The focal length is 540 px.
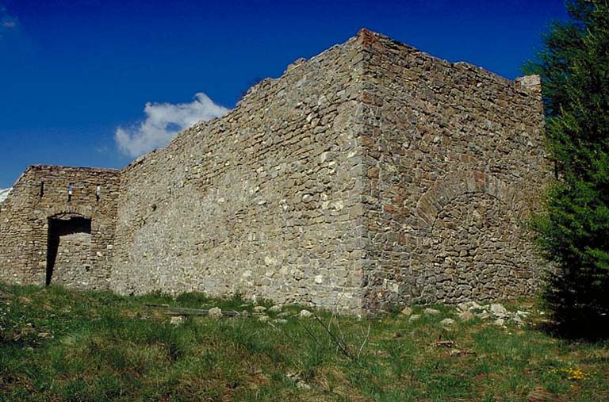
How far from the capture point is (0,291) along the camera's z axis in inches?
356

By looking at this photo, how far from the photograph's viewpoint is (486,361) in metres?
6.25

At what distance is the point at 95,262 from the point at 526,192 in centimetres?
1460

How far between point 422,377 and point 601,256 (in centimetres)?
270

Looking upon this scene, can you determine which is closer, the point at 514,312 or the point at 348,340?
the point at 348,340

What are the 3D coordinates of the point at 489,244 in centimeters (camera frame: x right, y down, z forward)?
(359, 85, 1056)

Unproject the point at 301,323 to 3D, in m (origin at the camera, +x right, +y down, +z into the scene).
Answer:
(-0.04, 1.76, 7.84)

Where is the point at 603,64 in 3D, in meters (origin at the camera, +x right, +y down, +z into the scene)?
(4.06, -1.85, 7.39)

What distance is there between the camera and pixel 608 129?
23.0ft

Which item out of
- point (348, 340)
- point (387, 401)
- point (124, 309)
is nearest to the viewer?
point (387, 401)

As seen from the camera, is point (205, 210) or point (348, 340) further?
point (205, 210)

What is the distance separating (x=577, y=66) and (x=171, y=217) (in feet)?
35.5

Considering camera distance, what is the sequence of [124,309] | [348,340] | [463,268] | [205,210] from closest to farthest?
[348,340]
[124,309]
[463,268]
[205,210]

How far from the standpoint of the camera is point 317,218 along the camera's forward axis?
967 centimetres

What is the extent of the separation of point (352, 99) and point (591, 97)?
12.0 ft

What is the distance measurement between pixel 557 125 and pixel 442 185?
2731 mm

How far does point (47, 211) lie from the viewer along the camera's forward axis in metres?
19.5

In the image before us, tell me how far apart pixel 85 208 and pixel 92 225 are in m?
0.76

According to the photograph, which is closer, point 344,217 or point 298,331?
point 298,331

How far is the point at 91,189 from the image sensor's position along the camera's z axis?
2000cm

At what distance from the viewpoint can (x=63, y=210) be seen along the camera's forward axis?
19672 millimetres

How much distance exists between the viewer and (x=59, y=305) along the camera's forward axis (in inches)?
328

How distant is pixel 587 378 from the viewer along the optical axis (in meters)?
5.55
